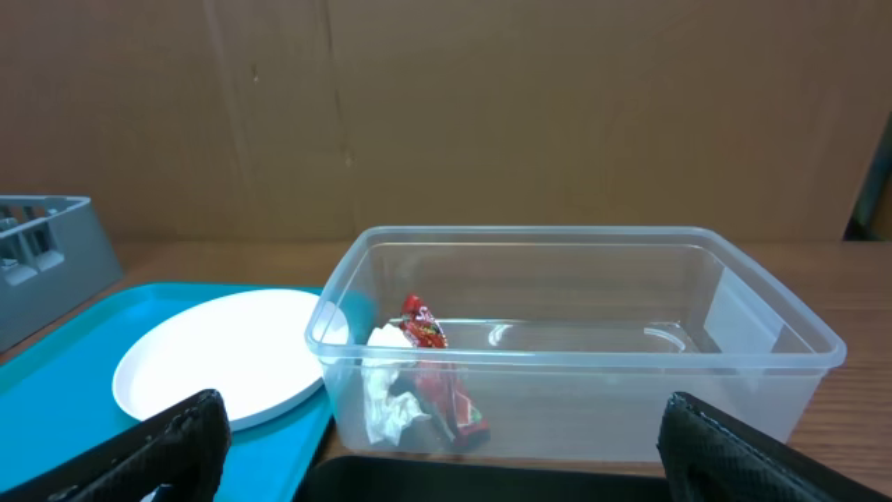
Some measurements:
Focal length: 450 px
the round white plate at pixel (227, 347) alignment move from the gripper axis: Left by 19.7 centimetres, down by 18.1 centimetres
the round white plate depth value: 41.1 centimetres
